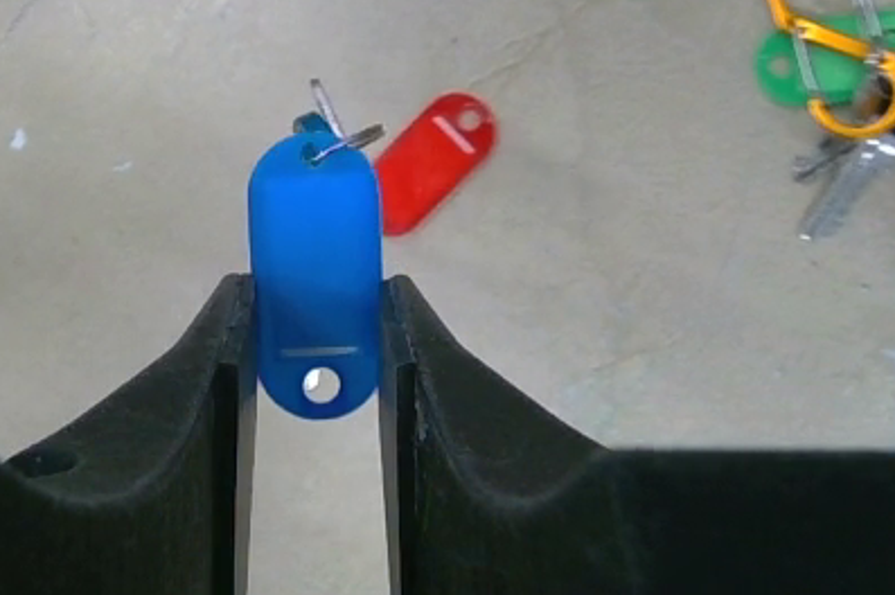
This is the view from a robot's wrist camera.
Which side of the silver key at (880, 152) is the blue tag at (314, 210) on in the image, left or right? left
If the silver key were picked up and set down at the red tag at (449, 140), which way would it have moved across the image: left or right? left
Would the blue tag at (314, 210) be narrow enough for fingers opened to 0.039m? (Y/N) Y
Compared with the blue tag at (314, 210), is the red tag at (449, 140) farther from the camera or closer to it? farther
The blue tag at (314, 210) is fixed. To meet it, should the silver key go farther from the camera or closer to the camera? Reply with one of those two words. closer
